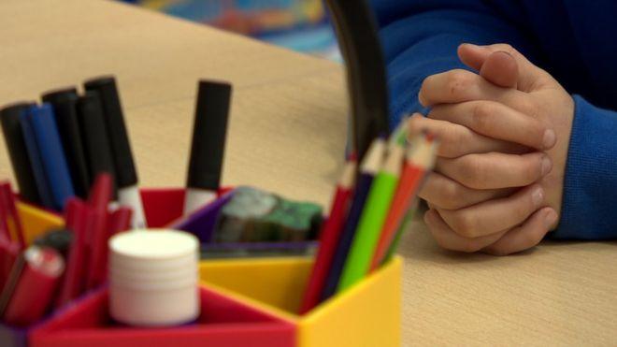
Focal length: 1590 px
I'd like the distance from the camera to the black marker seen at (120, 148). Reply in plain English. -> Approximately 89.6 centimeters.
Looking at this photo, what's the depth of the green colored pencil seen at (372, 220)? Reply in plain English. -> That's 78.5 centimeters.
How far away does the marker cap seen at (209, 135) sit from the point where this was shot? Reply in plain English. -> Looks like 90.3 centimeters.
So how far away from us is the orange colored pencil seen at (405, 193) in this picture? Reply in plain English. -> I'd say 78.0 centimeters.
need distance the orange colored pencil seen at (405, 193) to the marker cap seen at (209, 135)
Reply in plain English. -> Close to 16.4 centimeters.
